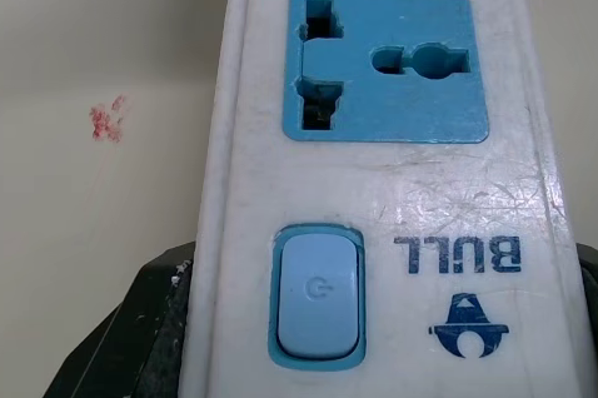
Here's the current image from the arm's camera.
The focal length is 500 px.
How big is the switch along its longest side (meters)? Tell me briefly.
Answer:
Around 0.018 m, longest side.
Set the gripper width for the switch: how wide is it (meters)? Tell me briefly.
Answer:
About 0.011 m across.
How far does the switch lie from the point of view of this shot (meters)? Tell me briefly.
Answer:
Maybe 0.069 m.
If I drew a straight line from the stiff power strip at (387, 298) to the switch at (319, 308), how long would it be (meters)? Tell me briefly.
Answer:
About 0.010 m.
